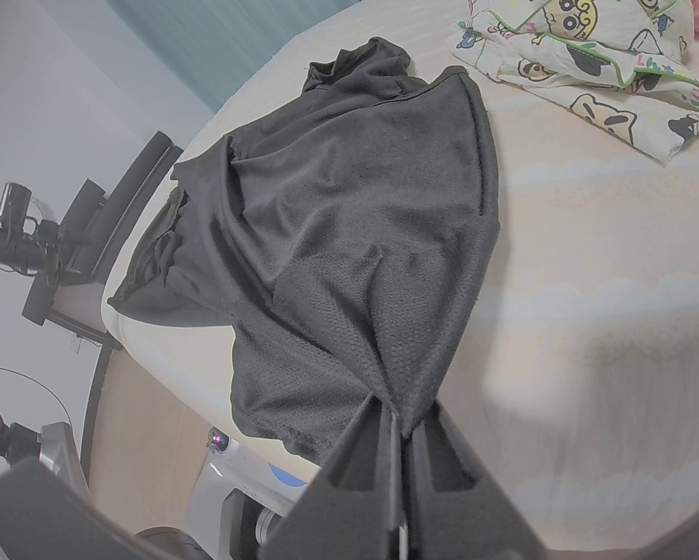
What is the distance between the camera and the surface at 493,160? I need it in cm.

11.9

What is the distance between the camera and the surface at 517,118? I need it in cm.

13.8

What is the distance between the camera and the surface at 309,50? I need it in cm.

58.9

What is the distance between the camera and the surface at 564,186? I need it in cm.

10.5

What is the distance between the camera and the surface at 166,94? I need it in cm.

170.4

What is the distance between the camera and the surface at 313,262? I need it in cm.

14.4

